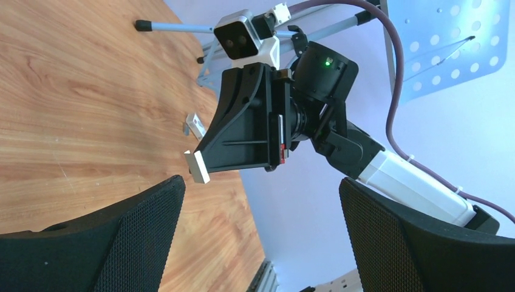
Quick check: fingertips to the small white box at 194,123, along the approach axis, how far? A rough figure will do.

30 cm.

Is the small white box at 194,123 leftward or rightward of the gripper?

Left.

